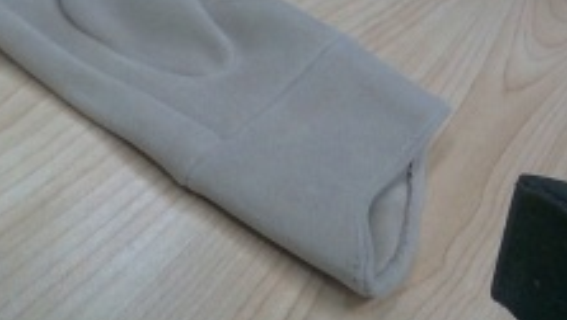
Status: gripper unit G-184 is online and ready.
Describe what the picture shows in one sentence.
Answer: A beige fabric item with a seamed, open end lies on a pale wood-grain surface, with part of a dark object at the right edge.
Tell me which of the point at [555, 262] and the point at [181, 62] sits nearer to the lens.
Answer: The point at [555, 262]
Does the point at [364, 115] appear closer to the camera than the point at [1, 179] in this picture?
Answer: No
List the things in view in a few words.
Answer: Beige fabric item, wood-grain surface, dark object
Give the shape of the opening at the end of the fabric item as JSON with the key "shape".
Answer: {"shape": "narrow, curved slit"}
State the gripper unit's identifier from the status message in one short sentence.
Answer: The gripper unit's identifier is G-184.
